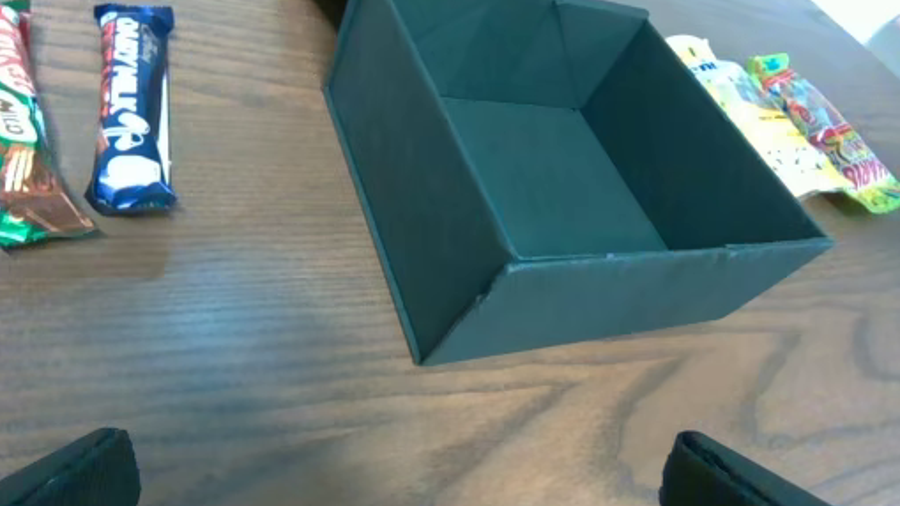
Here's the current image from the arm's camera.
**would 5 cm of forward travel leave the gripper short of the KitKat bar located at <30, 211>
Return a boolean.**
true

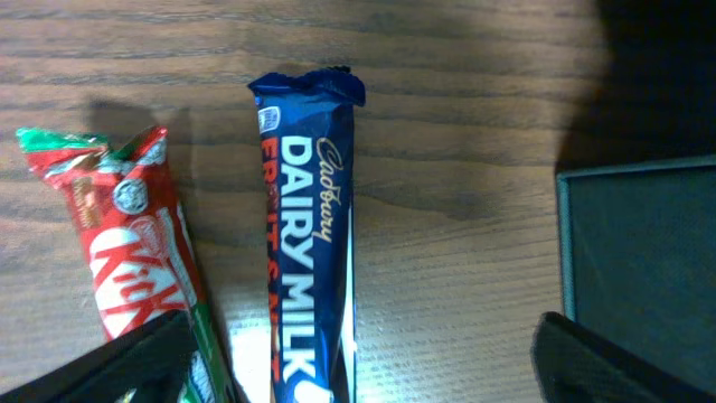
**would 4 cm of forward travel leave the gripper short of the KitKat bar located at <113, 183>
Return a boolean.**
false

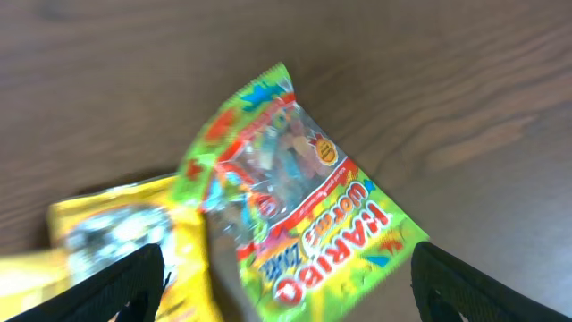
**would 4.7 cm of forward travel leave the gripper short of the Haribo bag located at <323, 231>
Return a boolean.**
true

